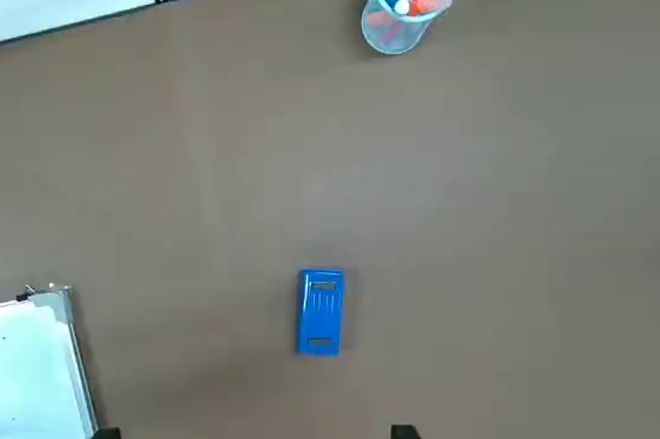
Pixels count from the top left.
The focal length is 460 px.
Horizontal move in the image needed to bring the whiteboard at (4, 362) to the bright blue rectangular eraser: right.
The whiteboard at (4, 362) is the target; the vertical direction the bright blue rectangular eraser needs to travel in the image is down.
